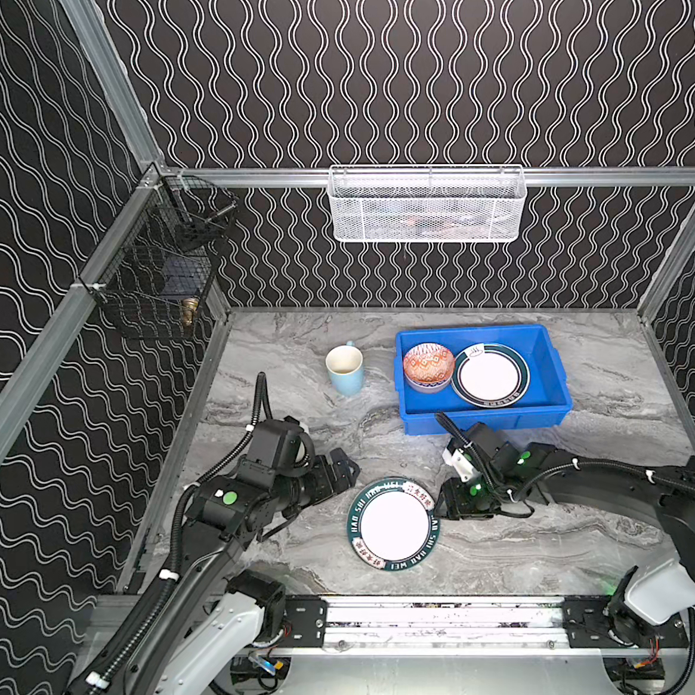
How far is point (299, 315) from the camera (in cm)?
121.0
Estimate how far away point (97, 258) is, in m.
0.755
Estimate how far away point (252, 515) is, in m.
0.518
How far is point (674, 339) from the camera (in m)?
1.146
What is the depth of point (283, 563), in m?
0.825
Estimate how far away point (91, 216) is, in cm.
77.0
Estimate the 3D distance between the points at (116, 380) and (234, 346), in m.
0.342
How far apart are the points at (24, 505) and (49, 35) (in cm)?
70.3
